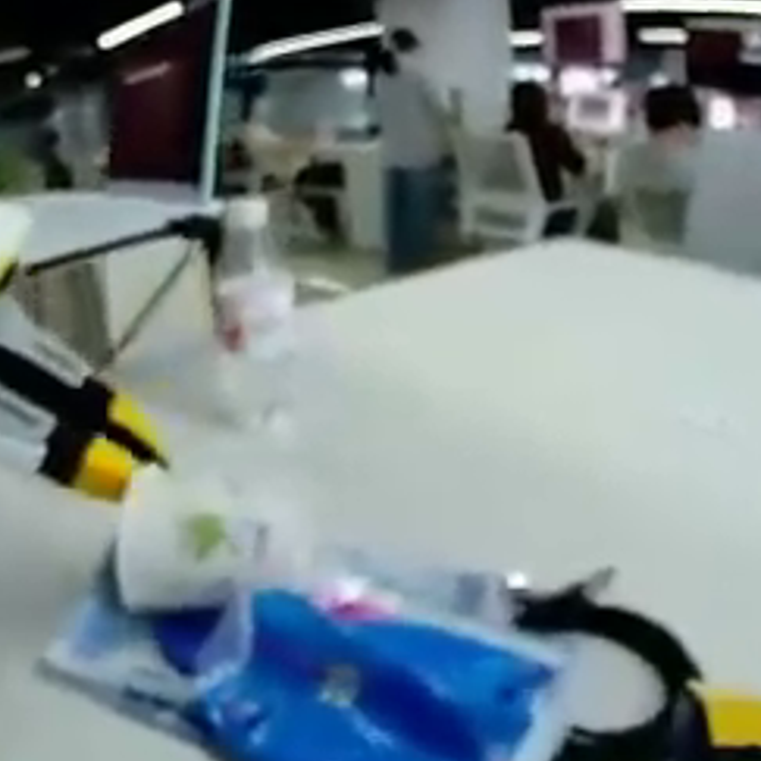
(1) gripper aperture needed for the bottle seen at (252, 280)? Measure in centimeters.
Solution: 5.7cm
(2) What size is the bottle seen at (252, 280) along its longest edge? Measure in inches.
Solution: 7.0in
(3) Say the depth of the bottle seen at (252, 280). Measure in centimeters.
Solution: 48.8cm
